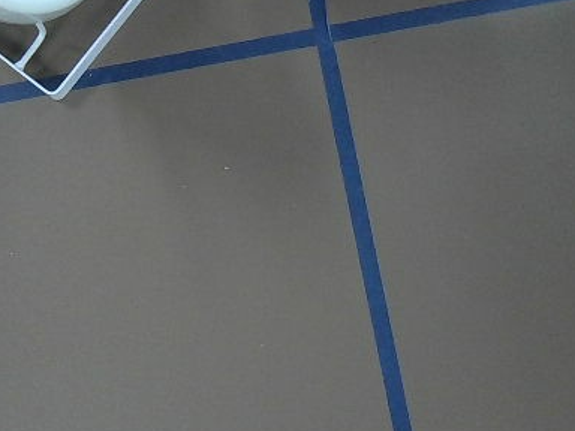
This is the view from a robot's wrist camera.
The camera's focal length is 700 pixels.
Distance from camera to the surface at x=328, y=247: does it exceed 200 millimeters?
yes

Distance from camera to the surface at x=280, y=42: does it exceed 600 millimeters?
no

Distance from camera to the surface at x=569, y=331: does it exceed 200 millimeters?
yes

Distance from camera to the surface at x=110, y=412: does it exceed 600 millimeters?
no

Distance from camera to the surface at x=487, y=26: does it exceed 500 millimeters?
no

